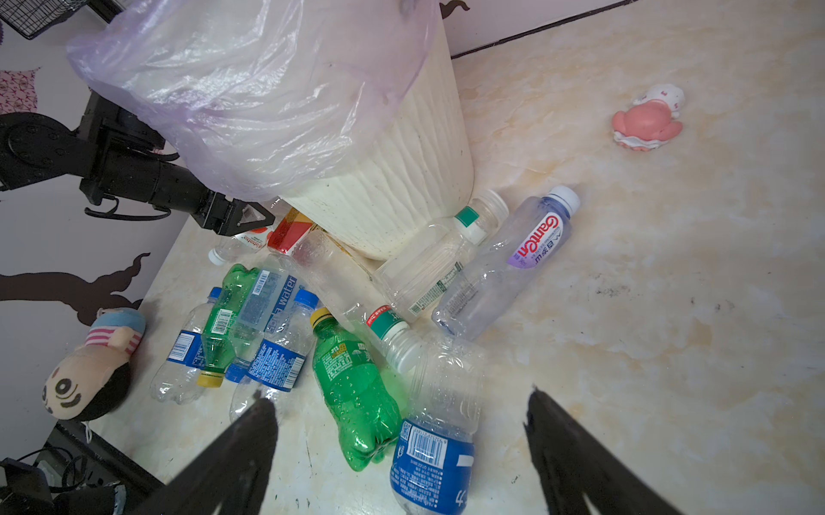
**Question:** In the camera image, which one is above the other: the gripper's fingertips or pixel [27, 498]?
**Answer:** The gripper's fingertips

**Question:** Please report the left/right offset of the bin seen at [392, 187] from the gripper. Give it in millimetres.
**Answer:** left: 12

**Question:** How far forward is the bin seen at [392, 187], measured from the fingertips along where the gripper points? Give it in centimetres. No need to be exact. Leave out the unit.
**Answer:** 21

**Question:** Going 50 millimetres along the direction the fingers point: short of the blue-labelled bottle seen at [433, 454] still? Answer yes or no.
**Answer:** Yes

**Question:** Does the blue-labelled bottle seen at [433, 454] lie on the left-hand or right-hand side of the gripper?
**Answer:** right

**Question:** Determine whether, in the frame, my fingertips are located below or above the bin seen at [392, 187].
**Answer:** Below

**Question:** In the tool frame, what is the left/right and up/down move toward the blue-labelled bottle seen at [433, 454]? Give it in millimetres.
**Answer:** right: 23, then down: 148

